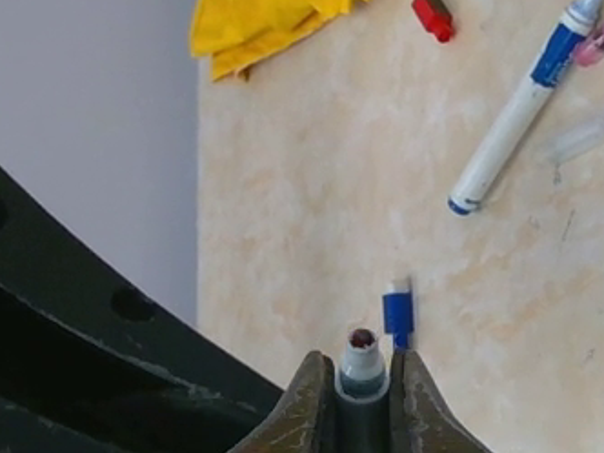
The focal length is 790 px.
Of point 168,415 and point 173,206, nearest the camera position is point 168,415.
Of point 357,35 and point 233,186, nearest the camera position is point 357,35.
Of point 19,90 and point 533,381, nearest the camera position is point 533,381.
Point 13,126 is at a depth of 0.79 m.
